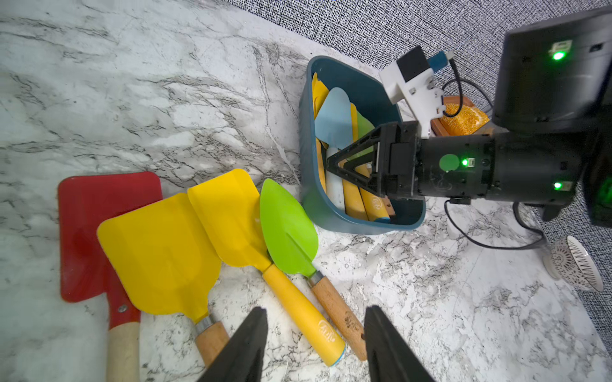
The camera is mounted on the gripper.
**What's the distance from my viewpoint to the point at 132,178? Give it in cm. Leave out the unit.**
18.3

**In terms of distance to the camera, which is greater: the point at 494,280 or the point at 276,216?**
point at 494,280

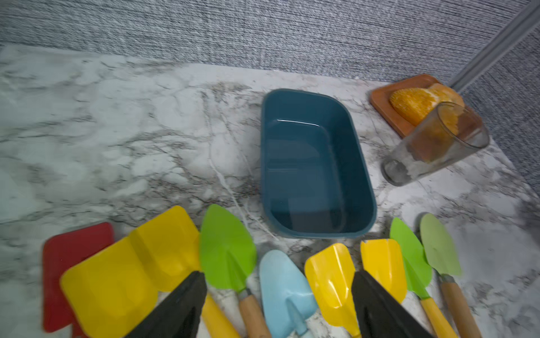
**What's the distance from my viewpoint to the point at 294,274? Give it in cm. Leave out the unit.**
25.3

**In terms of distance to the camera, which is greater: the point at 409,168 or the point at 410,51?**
point at 410,51

